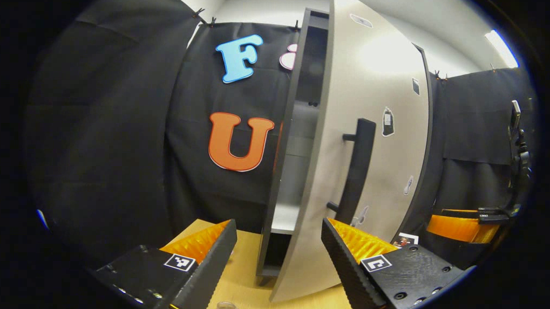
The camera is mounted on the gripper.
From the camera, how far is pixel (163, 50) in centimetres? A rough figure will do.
55 cm
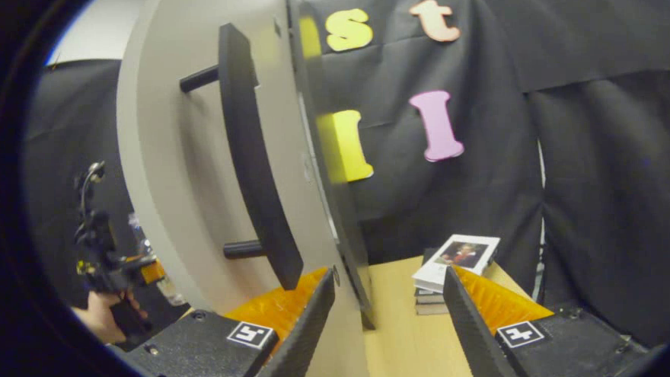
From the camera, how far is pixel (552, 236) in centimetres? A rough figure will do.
71 cm
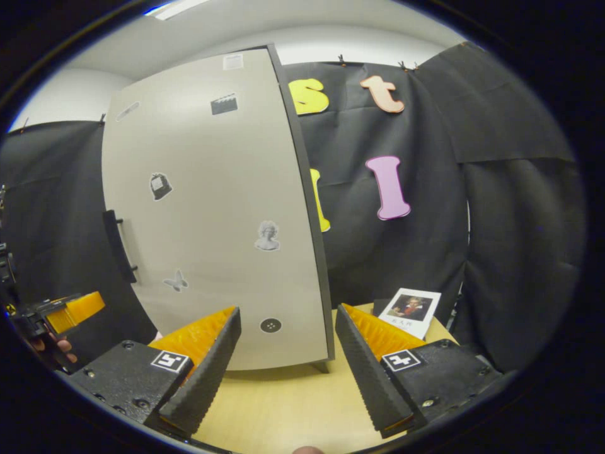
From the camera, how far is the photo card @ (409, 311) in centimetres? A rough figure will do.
47 cm
